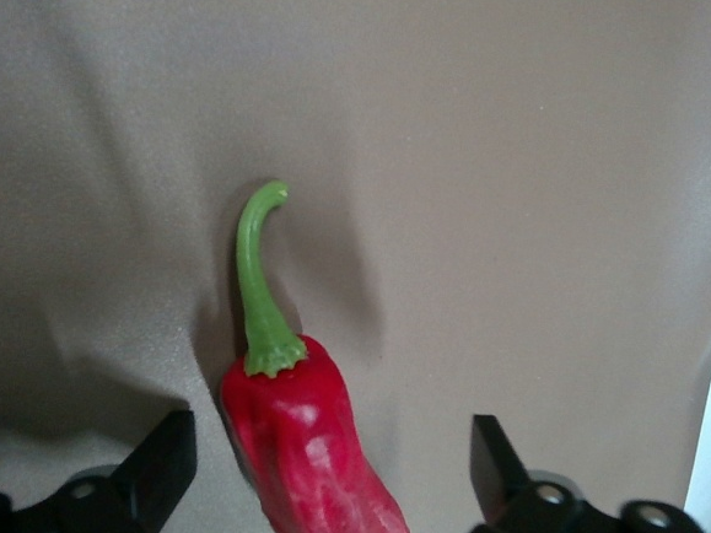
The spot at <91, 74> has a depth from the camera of 10 centimetres.
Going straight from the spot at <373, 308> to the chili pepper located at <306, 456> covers 5 centimetres.
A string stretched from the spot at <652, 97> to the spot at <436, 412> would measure 17 centimetres.
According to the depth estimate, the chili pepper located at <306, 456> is 13 centimetres from the camera.
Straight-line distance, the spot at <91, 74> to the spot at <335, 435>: 11 centimetres.
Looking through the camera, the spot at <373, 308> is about 16 centimetres away.
